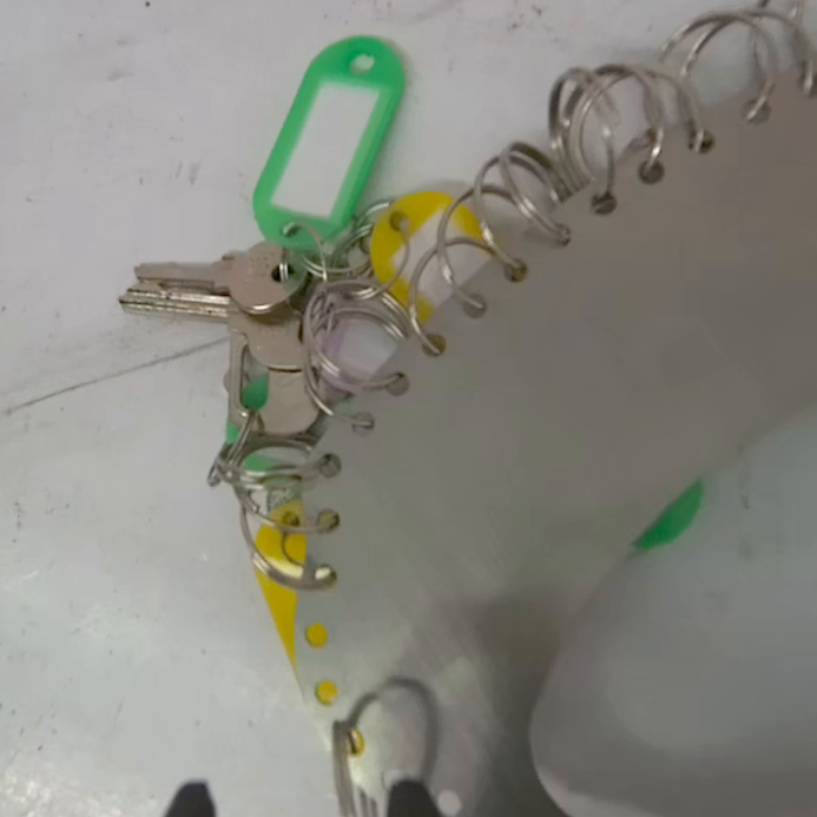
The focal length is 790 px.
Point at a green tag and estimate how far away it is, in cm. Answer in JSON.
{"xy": [350, 89], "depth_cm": 17.3}
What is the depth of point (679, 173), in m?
0.14
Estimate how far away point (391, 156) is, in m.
0.17
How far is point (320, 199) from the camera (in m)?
0.17
